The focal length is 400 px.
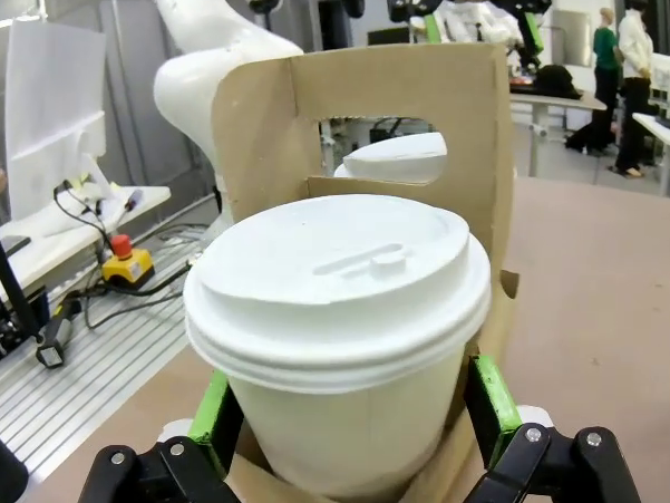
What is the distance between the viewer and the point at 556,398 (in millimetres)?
246

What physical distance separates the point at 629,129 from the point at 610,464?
4017 mm

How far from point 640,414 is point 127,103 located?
3.786m

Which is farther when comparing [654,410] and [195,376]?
[195,376]

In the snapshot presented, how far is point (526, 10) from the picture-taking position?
28.9 cm

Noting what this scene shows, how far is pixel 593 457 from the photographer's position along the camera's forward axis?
0.075m

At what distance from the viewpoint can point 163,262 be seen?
832 millimetres

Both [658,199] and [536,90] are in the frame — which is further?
[536,90]

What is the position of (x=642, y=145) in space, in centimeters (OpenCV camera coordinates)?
(283.9, -100.9, 290.1)

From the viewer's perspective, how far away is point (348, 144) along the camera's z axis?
2.289 m

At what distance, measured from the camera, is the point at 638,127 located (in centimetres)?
282.0

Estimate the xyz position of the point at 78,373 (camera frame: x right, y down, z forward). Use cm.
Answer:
(-40.1, 18.7, 52.7)

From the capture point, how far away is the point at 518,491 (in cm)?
7.2

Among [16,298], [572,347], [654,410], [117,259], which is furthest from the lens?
[117,259]

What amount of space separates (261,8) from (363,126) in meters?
0.861

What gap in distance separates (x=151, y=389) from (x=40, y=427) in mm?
312

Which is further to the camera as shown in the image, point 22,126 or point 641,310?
point 22,126

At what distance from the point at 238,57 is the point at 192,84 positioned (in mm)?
84

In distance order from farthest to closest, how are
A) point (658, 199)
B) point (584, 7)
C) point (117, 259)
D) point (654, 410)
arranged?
1. point (584, 7)
2. point (117, 259)
3. point (658, 199)
4. point (654, 410)

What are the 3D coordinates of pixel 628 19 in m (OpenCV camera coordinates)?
(2.685, -2.159, 2.573)

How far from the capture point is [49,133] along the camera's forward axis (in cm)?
67.1

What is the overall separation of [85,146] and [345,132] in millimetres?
1630

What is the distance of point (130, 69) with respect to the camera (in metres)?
3.023
